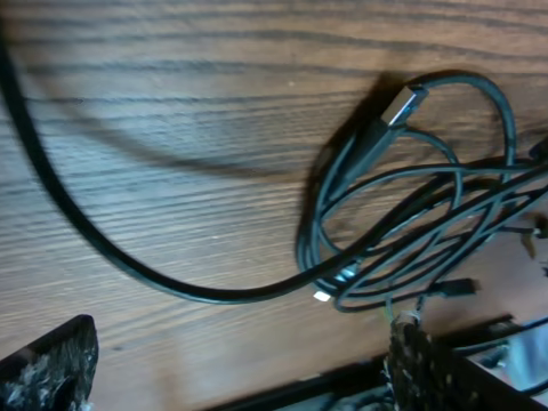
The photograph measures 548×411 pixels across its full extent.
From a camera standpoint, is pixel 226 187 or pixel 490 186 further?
pixel 490 186

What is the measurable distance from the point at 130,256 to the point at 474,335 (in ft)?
1.407

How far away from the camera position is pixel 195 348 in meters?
0.232

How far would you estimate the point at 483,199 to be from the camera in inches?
7.40

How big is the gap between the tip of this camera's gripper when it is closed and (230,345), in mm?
165

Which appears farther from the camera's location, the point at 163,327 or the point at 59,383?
the point at 163,327

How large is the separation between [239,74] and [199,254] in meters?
0.083

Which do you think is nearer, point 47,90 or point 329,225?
point 47,90

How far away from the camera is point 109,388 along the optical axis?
0.762ft

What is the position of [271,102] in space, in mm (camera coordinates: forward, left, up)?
(117, 1, 33)

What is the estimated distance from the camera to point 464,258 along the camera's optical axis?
10.42 inches

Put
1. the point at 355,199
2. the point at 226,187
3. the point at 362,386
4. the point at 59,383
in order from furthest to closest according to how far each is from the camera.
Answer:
the point at 362,386 → the point at 355,199 → the point at 226,187 → the point at 59,383

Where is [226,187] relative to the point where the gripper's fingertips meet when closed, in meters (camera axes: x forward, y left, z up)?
(0.043, 0.010, 0.041)

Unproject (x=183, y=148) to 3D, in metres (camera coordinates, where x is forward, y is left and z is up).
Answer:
(0.118, 0.029, 0.018)

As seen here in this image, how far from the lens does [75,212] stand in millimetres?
117

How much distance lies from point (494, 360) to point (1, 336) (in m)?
0.517

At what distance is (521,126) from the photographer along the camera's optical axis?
0.176m

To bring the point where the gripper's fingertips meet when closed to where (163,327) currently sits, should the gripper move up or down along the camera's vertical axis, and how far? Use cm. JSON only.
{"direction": "down", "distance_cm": 3.2}

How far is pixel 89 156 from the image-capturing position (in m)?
0.107

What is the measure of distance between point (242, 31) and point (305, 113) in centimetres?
3.7

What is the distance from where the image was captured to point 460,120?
158 millimetres

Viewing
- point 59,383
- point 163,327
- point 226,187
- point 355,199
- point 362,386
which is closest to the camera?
point 59,383

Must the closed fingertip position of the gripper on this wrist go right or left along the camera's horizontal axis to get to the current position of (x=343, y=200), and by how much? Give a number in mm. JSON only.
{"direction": "right", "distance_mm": 37}

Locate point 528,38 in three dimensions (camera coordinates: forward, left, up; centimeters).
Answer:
(13.7, -9.0, 5.9)

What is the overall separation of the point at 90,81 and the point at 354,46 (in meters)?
0.076

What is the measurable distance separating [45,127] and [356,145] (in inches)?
3.99

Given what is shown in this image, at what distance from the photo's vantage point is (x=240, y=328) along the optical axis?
23.3cm
